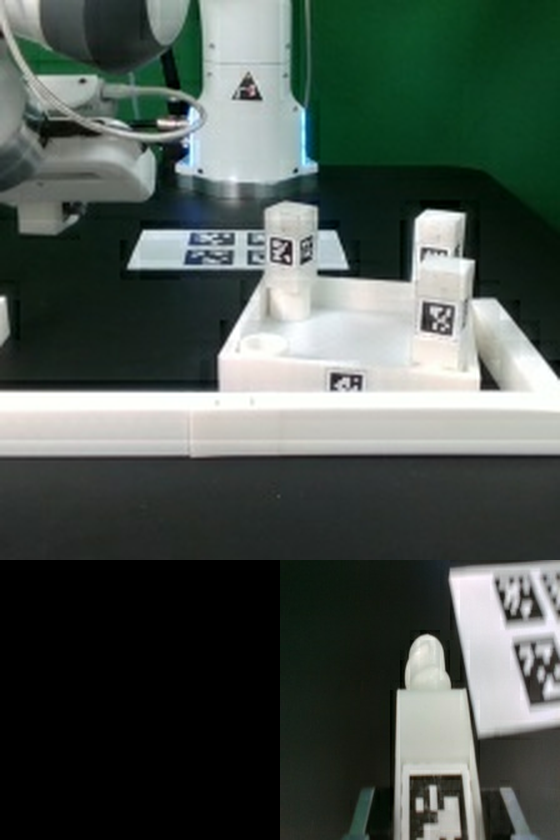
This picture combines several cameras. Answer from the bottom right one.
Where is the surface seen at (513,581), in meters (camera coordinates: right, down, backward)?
(0.110, -0.079, -0.240)

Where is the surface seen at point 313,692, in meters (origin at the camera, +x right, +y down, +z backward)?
(-0.101, -0.002, -0.184)

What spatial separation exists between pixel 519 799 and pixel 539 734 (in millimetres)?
42

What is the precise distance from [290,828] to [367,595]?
0.495 ft

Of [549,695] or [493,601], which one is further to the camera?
[493,601]

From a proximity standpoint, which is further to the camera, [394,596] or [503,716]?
[394,596]

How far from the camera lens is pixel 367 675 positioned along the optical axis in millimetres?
192

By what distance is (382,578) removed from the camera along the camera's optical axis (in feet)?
0.788

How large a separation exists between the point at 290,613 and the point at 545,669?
27.1 centimetres

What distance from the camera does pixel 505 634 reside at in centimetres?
21.2

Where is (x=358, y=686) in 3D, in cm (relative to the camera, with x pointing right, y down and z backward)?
(-6.1, -0.6, -18.8)

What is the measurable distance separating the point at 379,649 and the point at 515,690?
13.6 centimetres

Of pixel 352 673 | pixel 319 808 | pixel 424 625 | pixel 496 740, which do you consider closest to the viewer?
pixel 319 808

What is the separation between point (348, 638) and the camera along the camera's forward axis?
0.207 metres

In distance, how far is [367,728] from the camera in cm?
17.4

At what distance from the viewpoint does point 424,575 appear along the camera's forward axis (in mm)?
243

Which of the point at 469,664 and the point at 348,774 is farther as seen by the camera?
the point at 469,664

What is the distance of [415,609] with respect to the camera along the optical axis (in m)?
0.223

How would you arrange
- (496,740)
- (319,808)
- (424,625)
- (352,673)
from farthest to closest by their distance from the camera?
(424,625), (352,673), (496,740), (319,808)

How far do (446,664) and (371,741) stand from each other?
8.4 cm

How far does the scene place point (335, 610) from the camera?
22.0cm

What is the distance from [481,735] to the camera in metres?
0.173

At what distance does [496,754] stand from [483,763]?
1.3 centimetres
